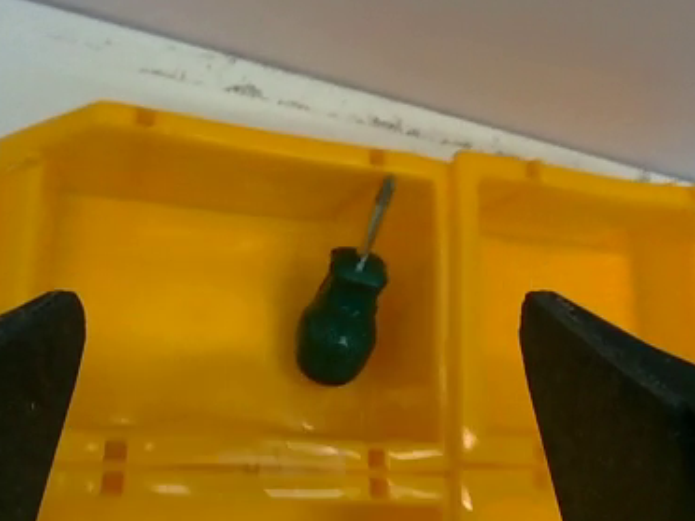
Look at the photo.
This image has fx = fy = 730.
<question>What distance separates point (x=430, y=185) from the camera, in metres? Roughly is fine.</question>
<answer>Estimated at 0.28 m.</answer>
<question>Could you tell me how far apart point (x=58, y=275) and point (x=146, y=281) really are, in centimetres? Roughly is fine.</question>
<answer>Roughly 4 cm.</answer>
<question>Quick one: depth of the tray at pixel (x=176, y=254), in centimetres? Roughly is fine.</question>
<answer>Close to 32 cm.</answer>
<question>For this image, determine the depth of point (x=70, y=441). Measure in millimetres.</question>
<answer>It's about 219 mm away.</answer>
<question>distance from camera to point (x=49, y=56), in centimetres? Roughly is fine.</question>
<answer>Roughly 32 cm.</answer>
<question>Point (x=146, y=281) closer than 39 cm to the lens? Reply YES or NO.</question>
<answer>YES</answer>
